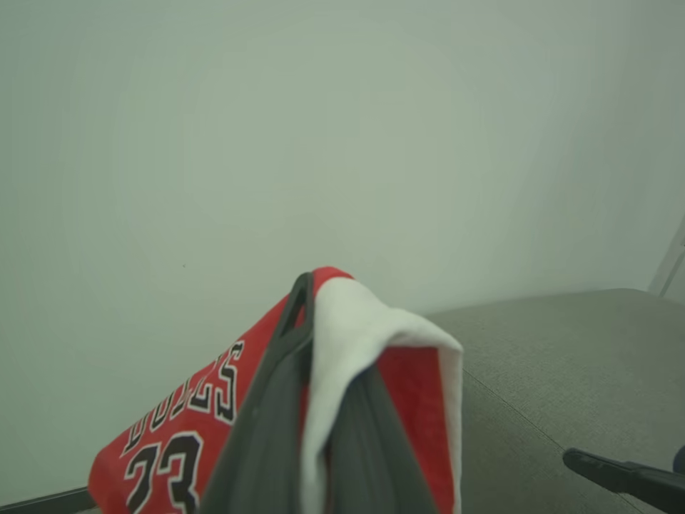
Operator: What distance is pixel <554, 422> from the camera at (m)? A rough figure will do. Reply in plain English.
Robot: Along the camera's viewing axis, pixel <554, 422> is 0.46 metres out.
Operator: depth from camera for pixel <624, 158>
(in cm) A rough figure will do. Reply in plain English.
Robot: The z-distance from the camera to pixel <624, 158> is 95 centimetres.
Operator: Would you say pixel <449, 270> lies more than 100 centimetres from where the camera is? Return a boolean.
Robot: false
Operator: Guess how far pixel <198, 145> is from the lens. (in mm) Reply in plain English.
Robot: The z-distance from the camera to pixel <198, 145> is 417 millimetres.
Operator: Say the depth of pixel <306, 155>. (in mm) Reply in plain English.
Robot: Pixel <306, 155> lies at roughly 495 millimetres from the camera.
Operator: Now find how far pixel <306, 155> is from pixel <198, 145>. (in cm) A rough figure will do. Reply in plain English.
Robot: The 3D distance between pixel <198, 145> and pixel <306, 155> comes to 15 centimetres.
